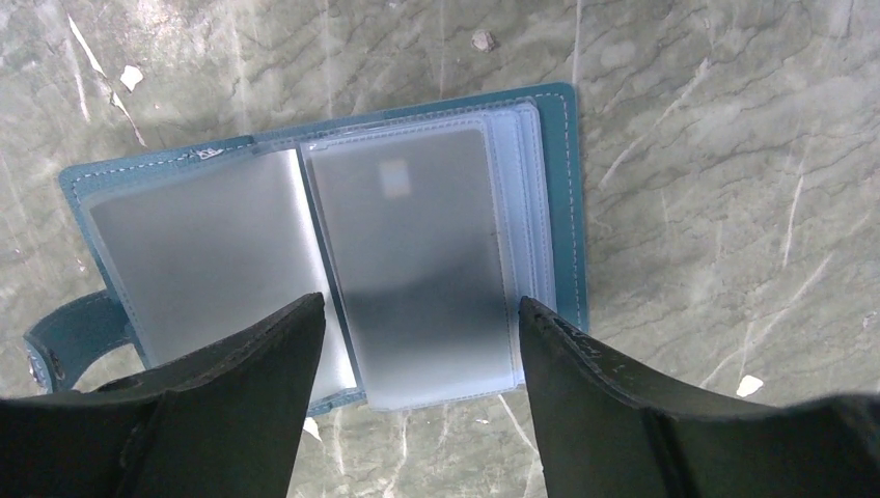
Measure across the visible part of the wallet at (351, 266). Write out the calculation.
Physical size ~ 17.4 cm
Edges: (45, 317), (583, 229)
Apparent size = sqrt((583 - 45)**2 + (317 - 229)**2) = 545 px
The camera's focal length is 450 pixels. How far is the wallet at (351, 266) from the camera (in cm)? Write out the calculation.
Distance = focal length * physical size / apparent size = 450 * 17.4 / 545 = 14.4 cm
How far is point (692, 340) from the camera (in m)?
0.165
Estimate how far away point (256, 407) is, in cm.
9.4
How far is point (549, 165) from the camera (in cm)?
13.8
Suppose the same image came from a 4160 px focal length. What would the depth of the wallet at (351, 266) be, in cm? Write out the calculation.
Distance = focal length * physical size / apparent size = 4160 * 17.4 / 545 = 132.8 cm
